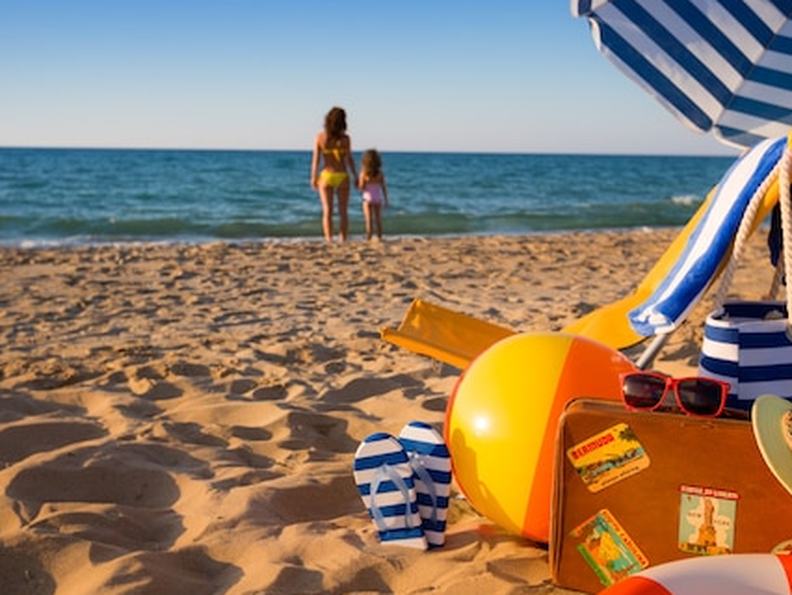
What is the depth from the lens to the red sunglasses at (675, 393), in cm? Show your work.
Edges: (622, 387), (728, 399)
Real size parallel to the image plane ≈ 30.0 cm
Size in the image = √((728 − 622)² + (399 − 387)²) = 107 px
Focal length ≈ 800 px
Depth = focal length × real size / size in the image = 800 × 30.0 / 107 = 224.3 cm
